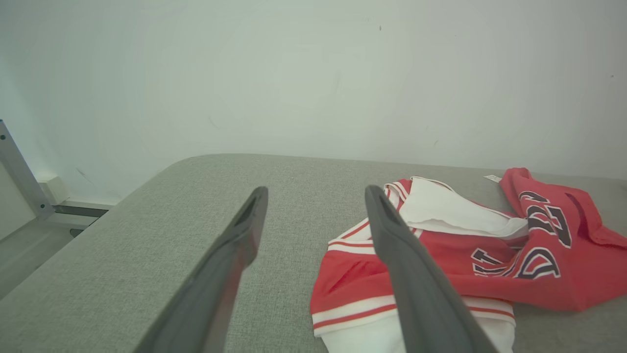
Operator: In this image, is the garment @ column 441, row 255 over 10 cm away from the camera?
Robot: yes
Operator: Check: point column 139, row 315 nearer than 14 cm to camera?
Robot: no
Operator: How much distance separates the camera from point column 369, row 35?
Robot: 50.9 cm
